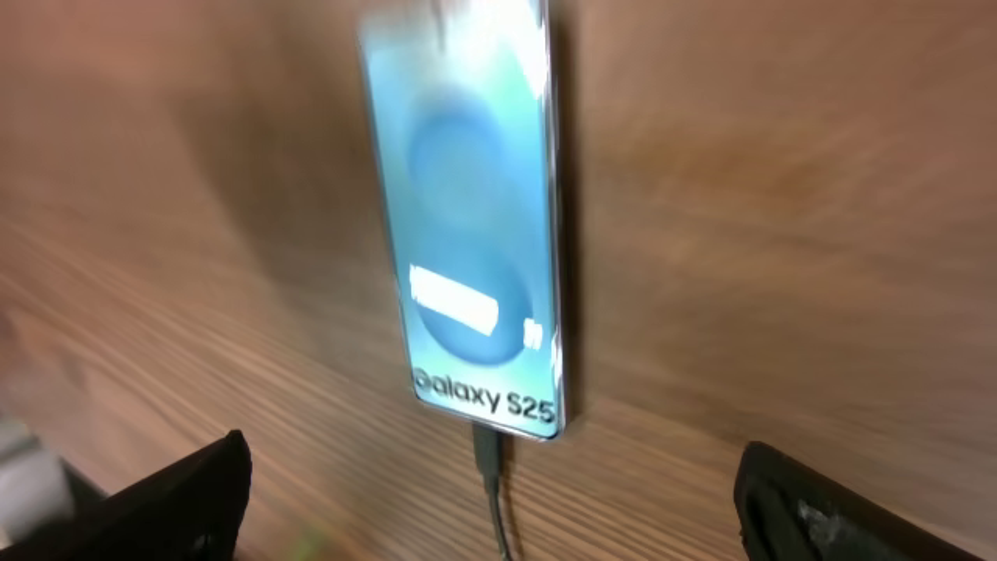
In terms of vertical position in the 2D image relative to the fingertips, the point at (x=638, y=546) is further down.
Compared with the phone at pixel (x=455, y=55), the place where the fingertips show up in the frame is lower.
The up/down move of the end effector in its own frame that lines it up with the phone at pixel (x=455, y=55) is 6.9 centimeters up.
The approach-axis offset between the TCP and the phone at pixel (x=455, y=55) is 9.4 centimeters.
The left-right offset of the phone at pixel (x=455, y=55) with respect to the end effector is 1.2 centimeters to the left.
